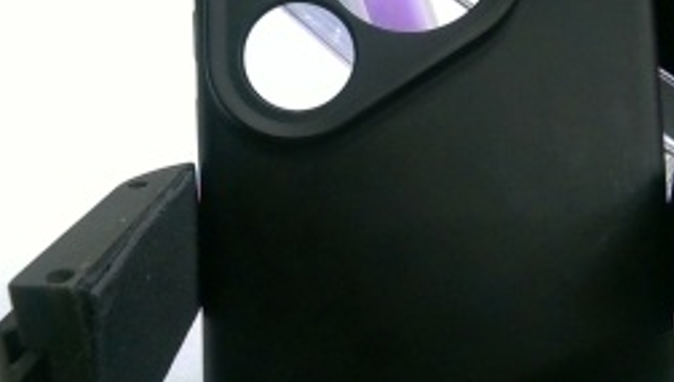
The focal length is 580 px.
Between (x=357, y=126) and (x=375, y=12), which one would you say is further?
(x=375, y=12)

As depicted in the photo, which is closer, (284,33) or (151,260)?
(151,260)

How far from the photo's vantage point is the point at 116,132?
0.239 metres

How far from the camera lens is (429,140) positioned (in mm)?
93

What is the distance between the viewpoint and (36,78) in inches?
9.77

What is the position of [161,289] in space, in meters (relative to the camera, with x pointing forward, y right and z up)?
(0.082, -0.024, -0.014)

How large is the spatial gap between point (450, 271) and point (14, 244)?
6.00 inches

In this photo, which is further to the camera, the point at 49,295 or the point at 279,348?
the point at 279,348

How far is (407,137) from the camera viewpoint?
0.093m

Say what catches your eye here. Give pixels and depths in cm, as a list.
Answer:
- case [434, 271]: 9.0 cm

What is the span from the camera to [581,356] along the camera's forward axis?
0.084 metres

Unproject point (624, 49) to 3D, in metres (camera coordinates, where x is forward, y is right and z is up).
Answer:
(0.092, 0.047, 0.023)

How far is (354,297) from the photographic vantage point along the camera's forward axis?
0.091 meters

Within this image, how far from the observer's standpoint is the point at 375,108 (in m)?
0.094

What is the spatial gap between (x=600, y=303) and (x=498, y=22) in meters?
0.047

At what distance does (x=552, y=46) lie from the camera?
9.3 cm

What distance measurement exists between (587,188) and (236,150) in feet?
0.186
